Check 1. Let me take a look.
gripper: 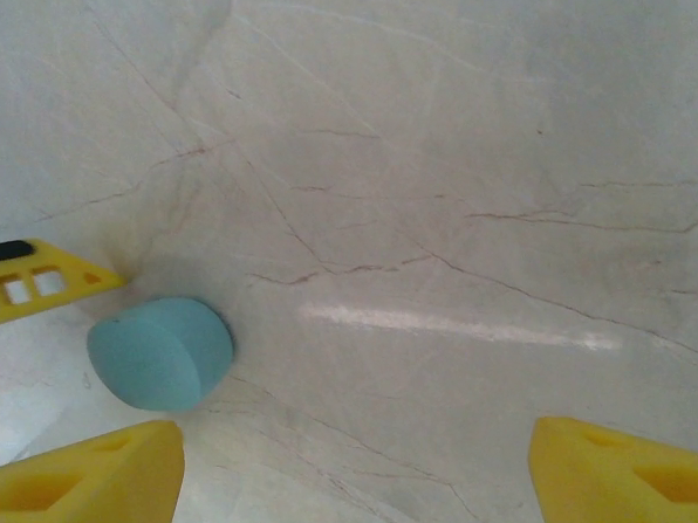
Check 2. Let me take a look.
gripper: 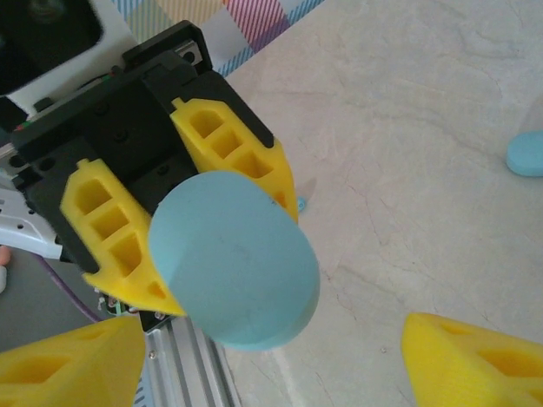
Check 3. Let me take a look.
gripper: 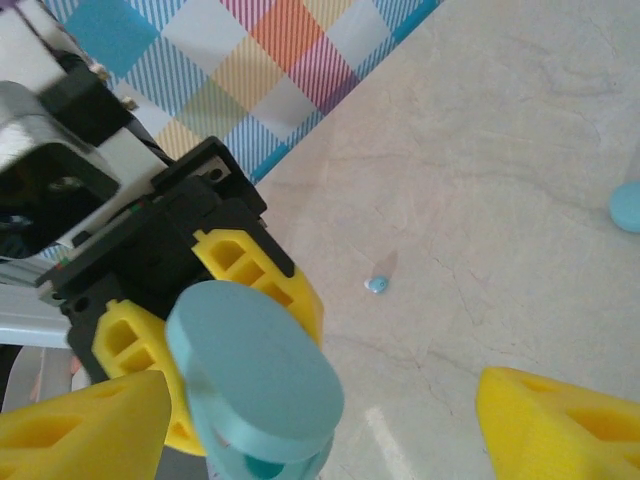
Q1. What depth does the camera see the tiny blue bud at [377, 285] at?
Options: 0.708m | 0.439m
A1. 0.439m

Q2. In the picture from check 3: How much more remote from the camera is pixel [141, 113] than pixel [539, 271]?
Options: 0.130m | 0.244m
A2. 0.244m

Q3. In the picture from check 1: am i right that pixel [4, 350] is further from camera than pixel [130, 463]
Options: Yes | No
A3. Yes

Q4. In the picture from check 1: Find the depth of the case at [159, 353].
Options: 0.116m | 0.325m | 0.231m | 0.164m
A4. 0.164m

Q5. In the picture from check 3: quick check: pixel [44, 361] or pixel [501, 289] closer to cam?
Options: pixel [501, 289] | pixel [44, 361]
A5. pixel [501, 289]

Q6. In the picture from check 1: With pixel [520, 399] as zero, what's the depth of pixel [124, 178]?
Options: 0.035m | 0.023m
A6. 0.035m

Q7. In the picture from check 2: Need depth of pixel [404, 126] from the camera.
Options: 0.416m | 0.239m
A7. 0.416m

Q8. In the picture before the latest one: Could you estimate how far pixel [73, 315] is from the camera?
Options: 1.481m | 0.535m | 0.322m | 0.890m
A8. 0.535m

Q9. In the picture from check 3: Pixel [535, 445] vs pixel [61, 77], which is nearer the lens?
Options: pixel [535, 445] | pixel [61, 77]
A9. pixel [535, 445]

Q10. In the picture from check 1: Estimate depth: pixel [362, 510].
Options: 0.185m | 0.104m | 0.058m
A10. 0.185m

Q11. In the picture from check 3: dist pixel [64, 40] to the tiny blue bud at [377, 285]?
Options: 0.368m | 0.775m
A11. 0.368m

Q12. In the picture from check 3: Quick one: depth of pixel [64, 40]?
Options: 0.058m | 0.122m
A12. 0.122m

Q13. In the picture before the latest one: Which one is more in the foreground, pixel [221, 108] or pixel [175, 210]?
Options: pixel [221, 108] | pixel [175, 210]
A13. pixel [175, 210]

